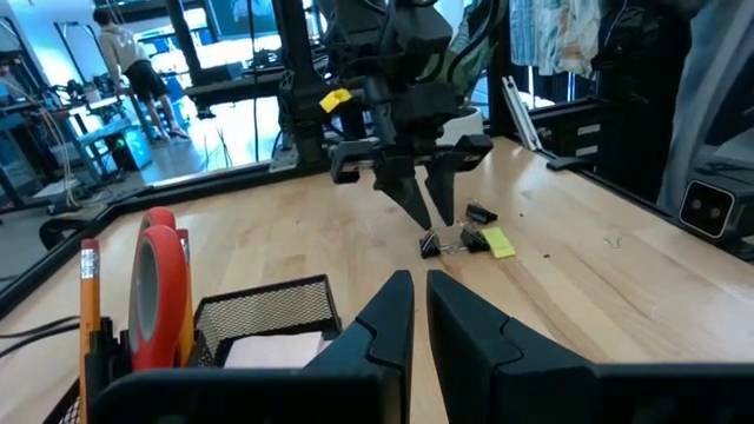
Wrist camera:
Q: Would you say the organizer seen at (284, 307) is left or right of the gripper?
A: left
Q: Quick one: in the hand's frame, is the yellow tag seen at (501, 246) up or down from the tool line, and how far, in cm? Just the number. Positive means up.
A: -10.3
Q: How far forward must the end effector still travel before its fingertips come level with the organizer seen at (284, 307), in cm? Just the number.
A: 18.1
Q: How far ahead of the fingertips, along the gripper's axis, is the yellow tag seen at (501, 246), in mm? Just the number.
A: 251
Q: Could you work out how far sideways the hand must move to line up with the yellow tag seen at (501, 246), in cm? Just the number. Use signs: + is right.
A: +11.0
